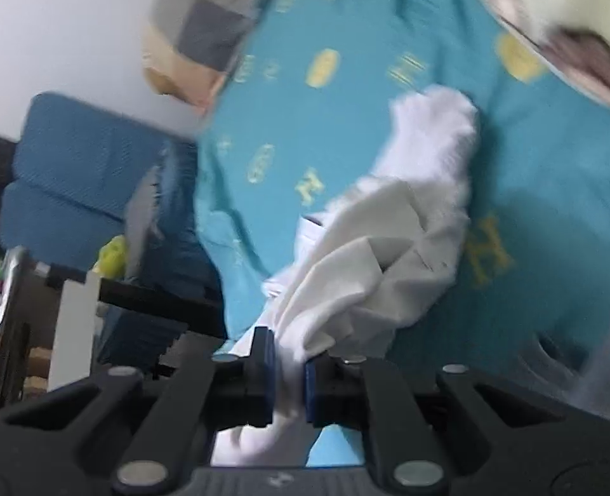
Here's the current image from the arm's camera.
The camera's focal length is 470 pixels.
Input: Which is farther out, the surface at (72, 80) or the surface at (490, 354)?
(1) the surface at (72, 80)
(2) the surface at (490, 354)
Output: (1) the surface at (72, 80)
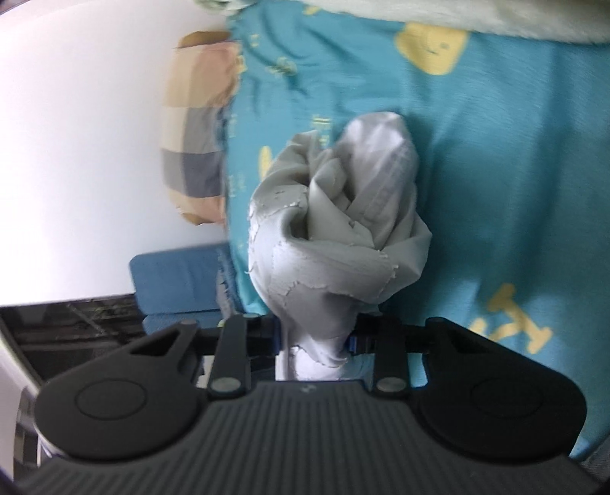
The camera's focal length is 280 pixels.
Input: Which is farther out, the surface at (484, 61) or the surface at (356, 95)?
(1) the surface at (356, 95)
(2) the surface at (484, 61)
Output: (1) the surface at (356, 95)
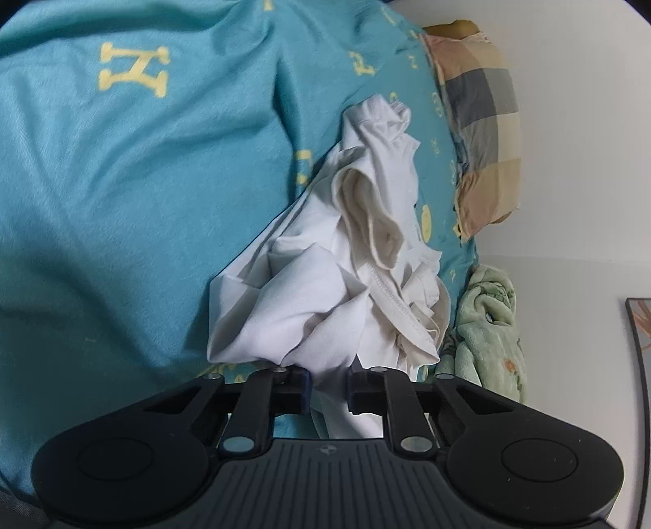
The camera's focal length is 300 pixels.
Input: Which is farther out, the surface at (462, 202) or the surface at (68, 287)?
(1) the surface at (68, 287)
(2) the surface at (462, 202)
Output: (2) the surface at (462, 202)
